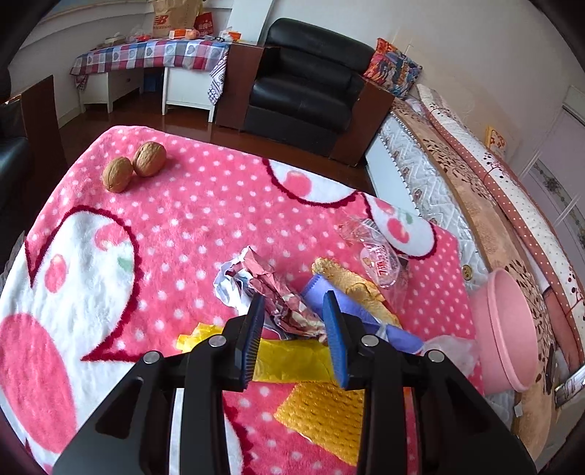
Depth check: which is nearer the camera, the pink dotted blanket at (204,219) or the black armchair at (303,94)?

The pink dotted blanket is in front.

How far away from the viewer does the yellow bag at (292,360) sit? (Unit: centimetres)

I'd say 11.3 centimetres.

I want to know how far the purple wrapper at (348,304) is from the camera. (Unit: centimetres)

Looks like 14.7 centimetres.

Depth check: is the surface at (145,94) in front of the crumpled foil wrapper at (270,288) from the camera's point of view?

no

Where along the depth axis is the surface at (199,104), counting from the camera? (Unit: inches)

Around 43.0 inches.

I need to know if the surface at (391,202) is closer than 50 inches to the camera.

yes

